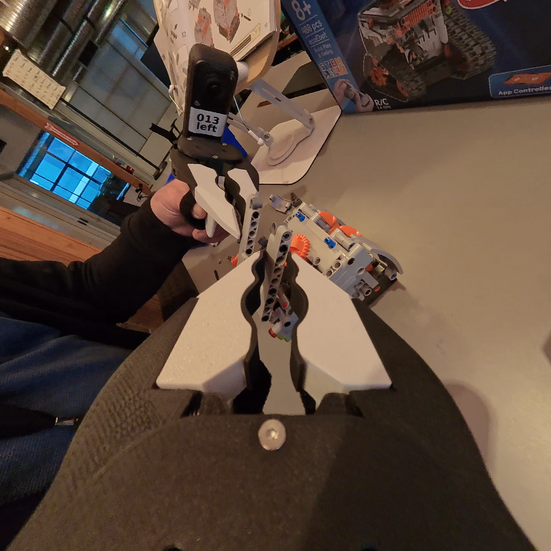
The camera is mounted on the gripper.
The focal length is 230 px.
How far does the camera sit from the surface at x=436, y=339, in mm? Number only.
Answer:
186
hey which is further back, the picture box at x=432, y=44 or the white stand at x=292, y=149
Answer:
white stand
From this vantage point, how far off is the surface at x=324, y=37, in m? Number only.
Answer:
0.292
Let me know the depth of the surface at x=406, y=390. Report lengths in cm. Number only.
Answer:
6.2
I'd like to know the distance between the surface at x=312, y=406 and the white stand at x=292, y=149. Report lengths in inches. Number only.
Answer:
17.3
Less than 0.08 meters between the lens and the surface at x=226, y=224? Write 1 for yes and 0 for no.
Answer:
0
